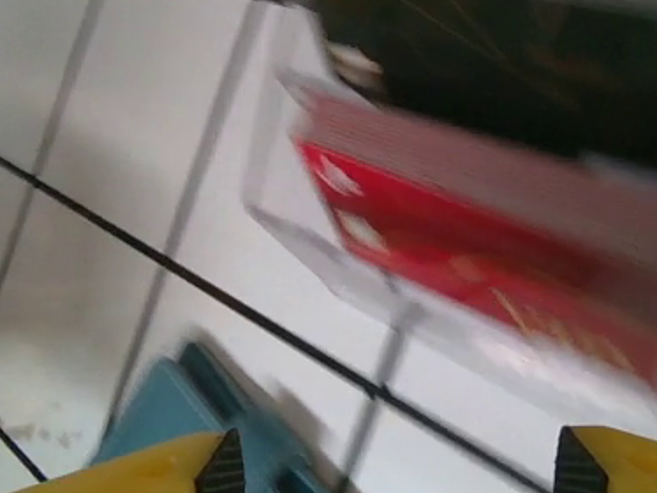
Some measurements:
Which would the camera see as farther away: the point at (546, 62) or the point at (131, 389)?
point at (131, 389)
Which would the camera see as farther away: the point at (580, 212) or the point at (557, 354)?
point at (557, 354)
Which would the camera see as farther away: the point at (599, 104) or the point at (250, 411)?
point at (250, 411)
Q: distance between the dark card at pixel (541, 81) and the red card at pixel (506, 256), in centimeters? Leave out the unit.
3.2
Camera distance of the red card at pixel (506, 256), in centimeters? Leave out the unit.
12.7
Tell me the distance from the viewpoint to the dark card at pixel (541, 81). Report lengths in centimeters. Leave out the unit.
12.1
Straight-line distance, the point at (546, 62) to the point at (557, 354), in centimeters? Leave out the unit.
5.7
